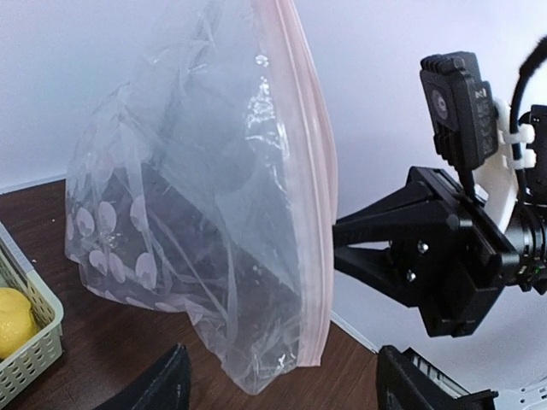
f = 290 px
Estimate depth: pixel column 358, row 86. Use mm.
417 millimeters

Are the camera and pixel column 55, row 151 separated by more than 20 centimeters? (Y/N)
Y

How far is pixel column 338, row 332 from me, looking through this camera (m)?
0.462 meters

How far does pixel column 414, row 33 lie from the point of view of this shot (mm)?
352 millimeters

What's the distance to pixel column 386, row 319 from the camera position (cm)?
49.7 centimeters

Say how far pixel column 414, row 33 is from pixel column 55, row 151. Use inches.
25.1 inches

